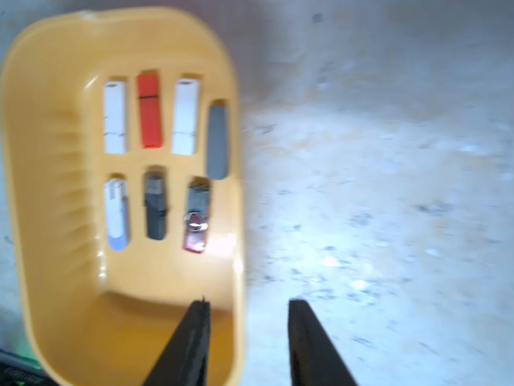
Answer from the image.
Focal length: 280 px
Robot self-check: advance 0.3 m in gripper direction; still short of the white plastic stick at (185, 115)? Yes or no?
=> No.
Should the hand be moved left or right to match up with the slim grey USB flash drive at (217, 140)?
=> Confirmed: left.
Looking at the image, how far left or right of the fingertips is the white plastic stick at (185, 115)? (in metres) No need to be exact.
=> Looks like 0.04 m to the left.
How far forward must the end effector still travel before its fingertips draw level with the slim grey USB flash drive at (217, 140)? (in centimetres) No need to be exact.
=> 14 cm more.
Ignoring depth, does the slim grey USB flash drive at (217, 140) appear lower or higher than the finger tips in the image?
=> The slim grey USB flash drive at (217, 140) is higher in the image.
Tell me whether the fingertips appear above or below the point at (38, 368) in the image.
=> The fingertips appear above the point at (38, 368) in the image.
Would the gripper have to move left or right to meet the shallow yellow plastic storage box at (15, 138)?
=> Hmm, left.
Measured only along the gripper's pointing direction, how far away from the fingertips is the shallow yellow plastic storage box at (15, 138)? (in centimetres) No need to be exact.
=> Approx. 10 cm.
